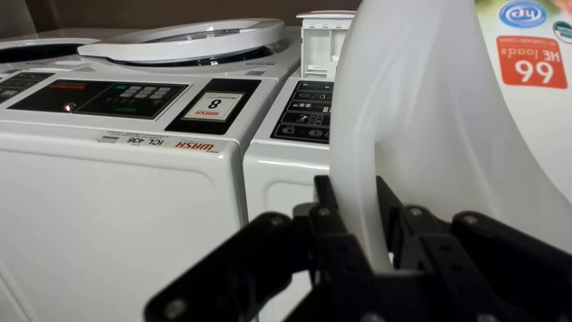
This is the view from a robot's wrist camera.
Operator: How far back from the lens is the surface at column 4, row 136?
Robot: 0.567 metres
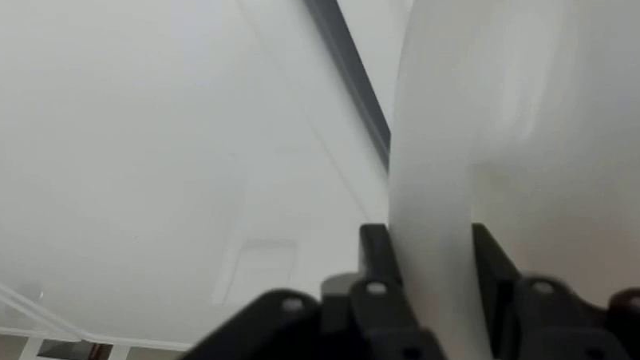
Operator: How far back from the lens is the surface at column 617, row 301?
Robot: 0.120 metres
